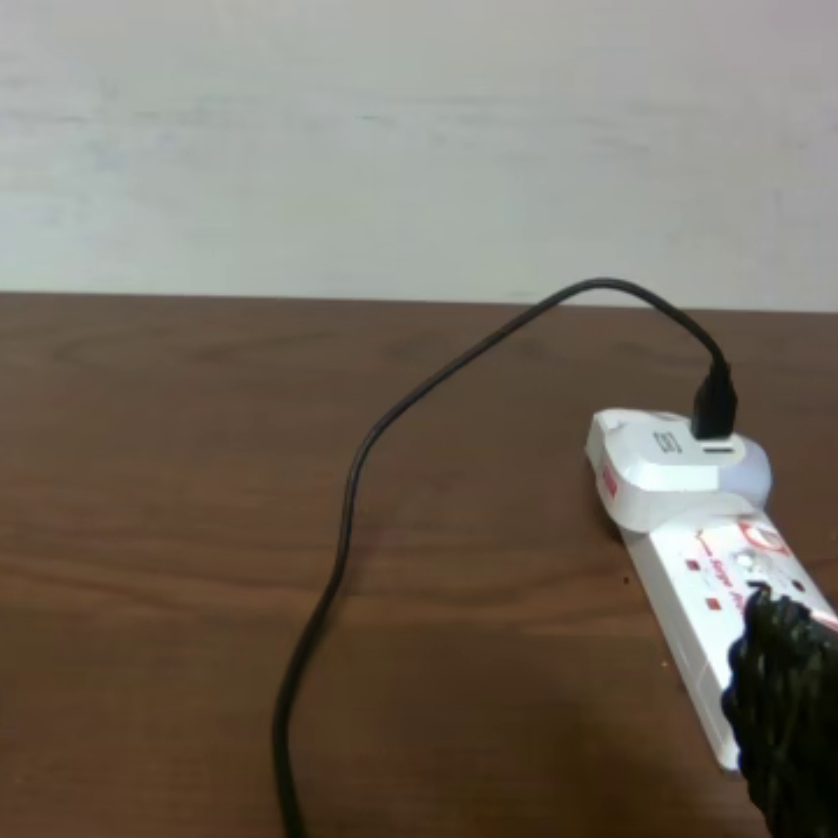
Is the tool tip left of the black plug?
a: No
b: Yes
b
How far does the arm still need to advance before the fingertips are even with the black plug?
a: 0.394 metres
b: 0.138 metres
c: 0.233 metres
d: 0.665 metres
c
